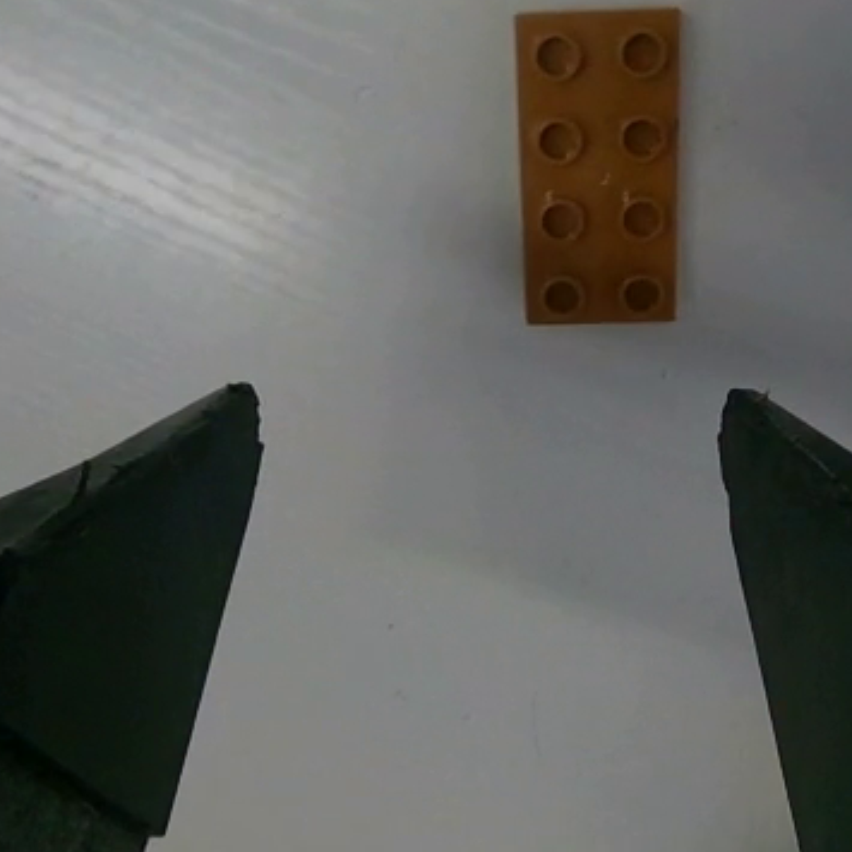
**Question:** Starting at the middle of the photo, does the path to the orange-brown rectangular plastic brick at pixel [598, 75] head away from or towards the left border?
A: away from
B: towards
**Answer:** A: away from

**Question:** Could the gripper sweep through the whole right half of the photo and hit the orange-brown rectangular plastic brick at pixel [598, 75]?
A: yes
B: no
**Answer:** A: yes

